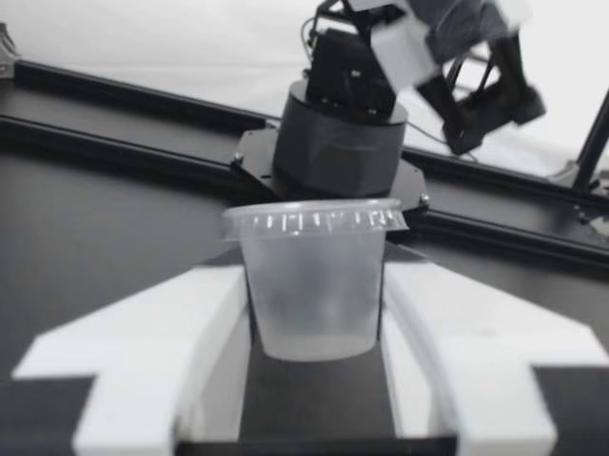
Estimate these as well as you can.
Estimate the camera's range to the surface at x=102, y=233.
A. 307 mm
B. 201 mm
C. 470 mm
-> C
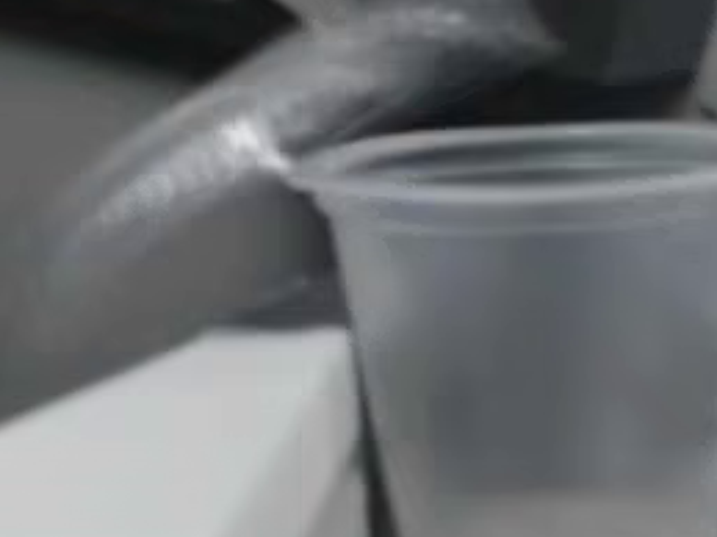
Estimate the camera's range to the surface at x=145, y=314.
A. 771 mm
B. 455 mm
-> B
